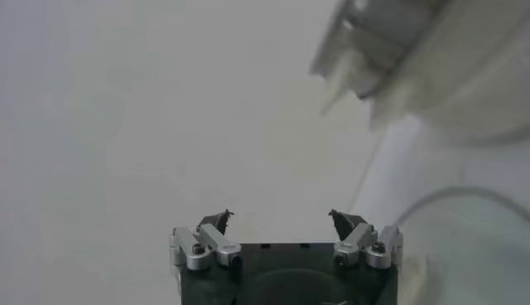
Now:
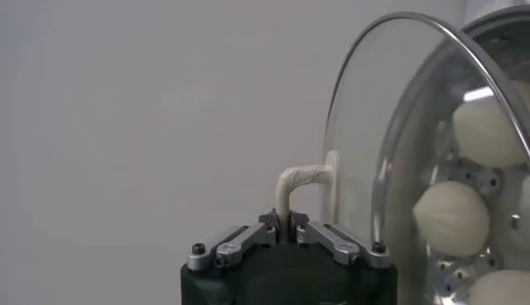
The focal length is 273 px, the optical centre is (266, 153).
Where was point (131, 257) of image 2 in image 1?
[127, 59]
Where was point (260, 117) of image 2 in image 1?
out of view
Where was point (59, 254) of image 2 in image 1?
[68, 37]
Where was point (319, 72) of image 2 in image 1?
out of view
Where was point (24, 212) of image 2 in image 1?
out of view
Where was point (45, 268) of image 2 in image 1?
[54, 46]
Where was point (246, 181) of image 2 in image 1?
[240, 25]
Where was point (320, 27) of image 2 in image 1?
out of view
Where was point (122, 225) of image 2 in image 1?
[127, 30]
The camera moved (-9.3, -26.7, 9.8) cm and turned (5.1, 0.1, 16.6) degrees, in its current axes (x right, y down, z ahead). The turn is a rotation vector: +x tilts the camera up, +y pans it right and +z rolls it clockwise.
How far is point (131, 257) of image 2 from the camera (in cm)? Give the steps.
Match in image 1: (127, 59)
Lens distortion: small
Corrected for the turn = (127, 59) rotated by (-5.1, -0.1, -16.6) degrees = (112, 127)
Shift in y = 127 − 257 = -130 px
Pixels from centre = 127 − 153 = -26 px
Depth = (focal length × move down − pixels from centre × move ahead) ÷ shift = (273 × (-26.7) − (-26) × 9.8) ÷ (-130) = (-7289.1 − (-254.8)) ÷ (-130) = -7034.3 ÷ (-130) = 54.1 cm
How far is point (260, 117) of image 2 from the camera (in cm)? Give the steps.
Match in image 1: out of view, so can't triangulate
Estimated depth ≈ 54.4 cm
